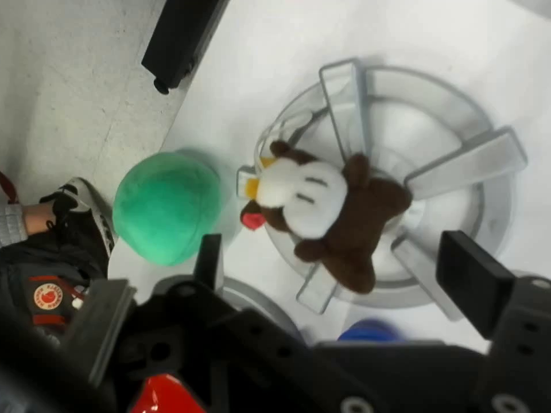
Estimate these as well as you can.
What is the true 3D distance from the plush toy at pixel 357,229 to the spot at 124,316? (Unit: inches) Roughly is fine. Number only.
5
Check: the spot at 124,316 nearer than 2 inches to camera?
Nope.
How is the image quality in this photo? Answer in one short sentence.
The photo is brightly lit but soft and slightly blurry.
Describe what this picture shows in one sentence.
A brown and white plush toy lies on a clear plastic object with radiating arms on a white table, next to a rounded green object, with a black gripper in the foreground and a person's foot on the floor at the left.
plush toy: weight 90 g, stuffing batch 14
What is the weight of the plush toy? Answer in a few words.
90 g
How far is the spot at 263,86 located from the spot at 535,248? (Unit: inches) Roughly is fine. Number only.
7
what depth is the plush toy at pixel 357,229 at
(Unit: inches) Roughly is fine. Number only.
8
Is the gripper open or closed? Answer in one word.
Open
